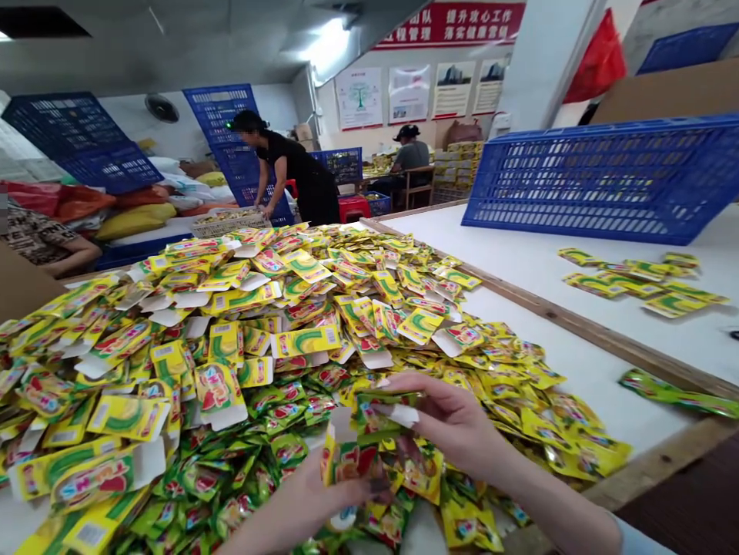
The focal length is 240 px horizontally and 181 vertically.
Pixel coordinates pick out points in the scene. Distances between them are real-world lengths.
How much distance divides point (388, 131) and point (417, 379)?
5154 mm

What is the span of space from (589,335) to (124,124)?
6021 mm

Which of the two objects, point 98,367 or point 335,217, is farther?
point 335,217

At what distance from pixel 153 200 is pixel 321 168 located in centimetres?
177.0

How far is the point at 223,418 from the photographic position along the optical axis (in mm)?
332

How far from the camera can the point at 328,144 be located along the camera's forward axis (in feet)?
12.91

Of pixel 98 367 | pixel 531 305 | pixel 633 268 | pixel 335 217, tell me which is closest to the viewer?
pixel 98 367

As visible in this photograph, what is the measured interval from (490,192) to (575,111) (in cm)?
98.0

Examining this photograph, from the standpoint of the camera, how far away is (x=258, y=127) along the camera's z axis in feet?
4.60

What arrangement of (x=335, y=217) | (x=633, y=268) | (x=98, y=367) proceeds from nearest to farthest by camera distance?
(x=98, y=367), (x=633, y=268), (x=335, y=217)

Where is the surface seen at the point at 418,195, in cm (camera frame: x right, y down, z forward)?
(66.0, -155.9, 358.5)

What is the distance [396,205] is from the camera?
328.6 cm

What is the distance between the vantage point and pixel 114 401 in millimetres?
304

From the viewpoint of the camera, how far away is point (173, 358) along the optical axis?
14.09 inches

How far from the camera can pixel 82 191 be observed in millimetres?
1664

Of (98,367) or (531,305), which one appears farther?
(531,305)

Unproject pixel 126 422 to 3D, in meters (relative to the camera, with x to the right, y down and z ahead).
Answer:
(-0.337, 0.266, 0.286)

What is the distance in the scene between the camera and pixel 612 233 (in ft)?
3.33

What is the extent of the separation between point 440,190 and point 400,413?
3716 mm

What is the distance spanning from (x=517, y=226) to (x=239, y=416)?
1238 millimetres

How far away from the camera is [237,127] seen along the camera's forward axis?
4.474 ft

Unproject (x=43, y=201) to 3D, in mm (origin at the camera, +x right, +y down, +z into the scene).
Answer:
(-2443, -760, 1447)

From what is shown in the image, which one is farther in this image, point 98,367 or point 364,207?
point 364,207
